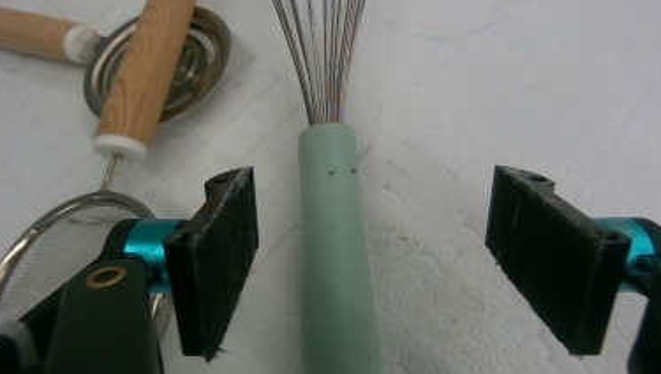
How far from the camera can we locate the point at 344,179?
13.2cm

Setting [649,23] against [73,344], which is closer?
[73,344]

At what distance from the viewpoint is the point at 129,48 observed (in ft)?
0.513

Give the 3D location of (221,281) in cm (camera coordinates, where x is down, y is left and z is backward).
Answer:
(1.9, 2.2, -7.8)

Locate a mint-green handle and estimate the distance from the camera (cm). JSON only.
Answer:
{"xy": [334, 258], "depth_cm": 12.1}

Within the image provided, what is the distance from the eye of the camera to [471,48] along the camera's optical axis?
0.576 ft

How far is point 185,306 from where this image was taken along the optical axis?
0.223 feet

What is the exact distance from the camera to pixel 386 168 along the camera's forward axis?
6.11 inches

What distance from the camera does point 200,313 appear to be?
0.068 m

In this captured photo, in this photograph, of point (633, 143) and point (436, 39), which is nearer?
point (633, 143)

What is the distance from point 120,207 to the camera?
0.135 meters

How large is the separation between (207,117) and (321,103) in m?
0.054

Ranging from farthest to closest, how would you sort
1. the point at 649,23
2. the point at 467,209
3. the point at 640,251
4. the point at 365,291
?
the point at 649,23, the point at 467,209, the point at 365,291, the point at 640,251

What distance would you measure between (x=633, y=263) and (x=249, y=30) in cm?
18.6

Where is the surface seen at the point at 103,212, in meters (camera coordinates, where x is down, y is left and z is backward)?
(0.010, 0.087, -0.146)

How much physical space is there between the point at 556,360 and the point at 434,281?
43 millimetres

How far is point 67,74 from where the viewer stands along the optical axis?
19.8cm

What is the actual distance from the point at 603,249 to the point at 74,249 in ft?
0.553
